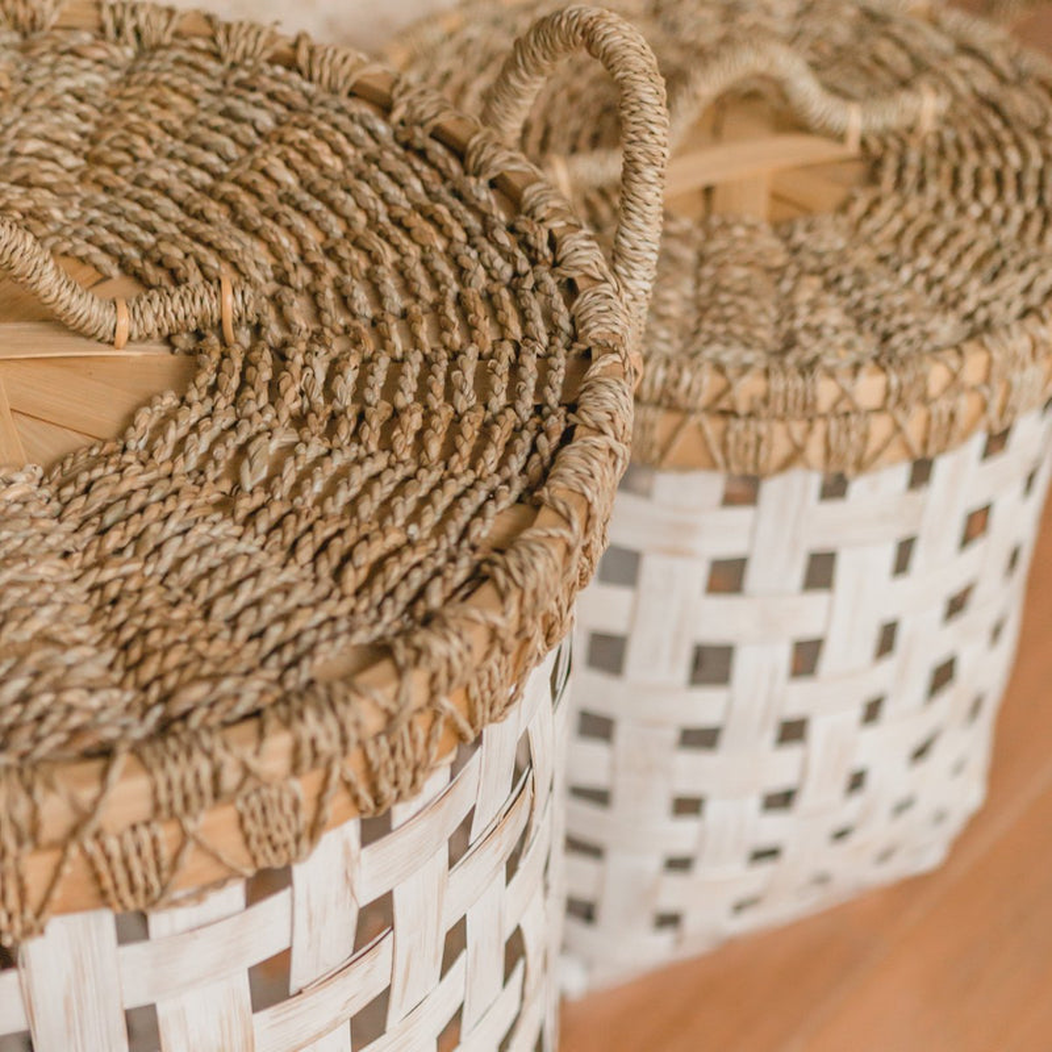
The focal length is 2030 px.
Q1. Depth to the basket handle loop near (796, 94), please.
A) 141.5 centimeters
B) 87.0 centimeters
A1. B)

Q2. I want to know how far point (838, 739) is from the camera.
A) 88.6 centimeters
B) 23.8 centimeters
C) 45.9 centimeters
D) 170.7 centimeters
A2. A)

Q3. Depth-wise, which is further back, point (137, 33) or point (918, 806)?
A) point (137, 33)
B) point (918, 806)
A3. B)

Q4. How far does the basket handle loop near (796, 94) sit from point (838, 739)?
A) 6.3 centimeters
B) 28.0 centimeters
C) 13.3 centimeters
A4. B)

